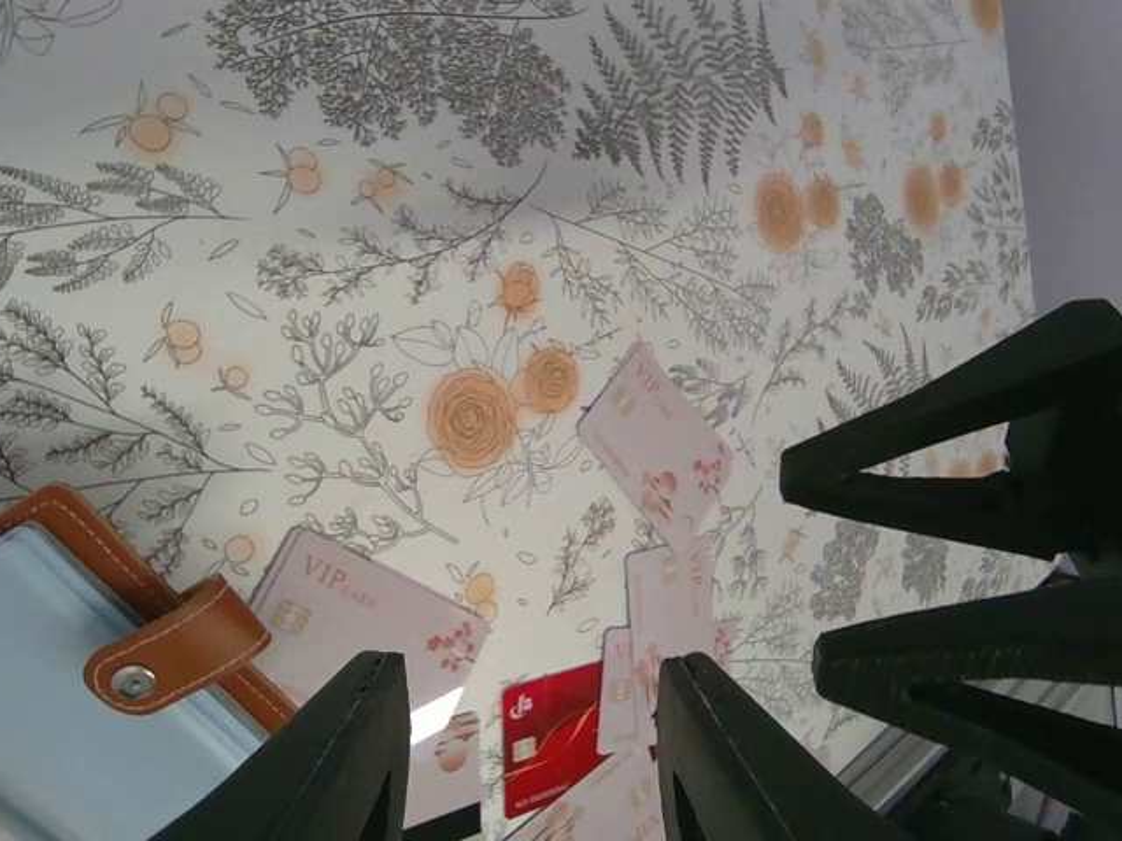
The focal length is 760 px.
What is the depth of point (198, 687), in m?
0.193
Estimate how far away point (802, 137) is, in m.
0.407
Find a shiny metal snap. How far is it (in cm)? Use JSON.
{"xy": [134, 682], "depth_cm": 18.6}
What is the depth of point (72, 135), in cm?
21.4
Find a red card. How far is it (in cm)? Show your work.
Pixel: (553, 757)
Edge pixels: (551, 674), (554, 799)
Size in the image = √((554 - 551)² + (799 - 674)²) = 125 px
Actual size ≈ 5.3 cm
Depth = focal length × actual size / size in the image = 760 × 5.3 / 125 = 32.2 cm
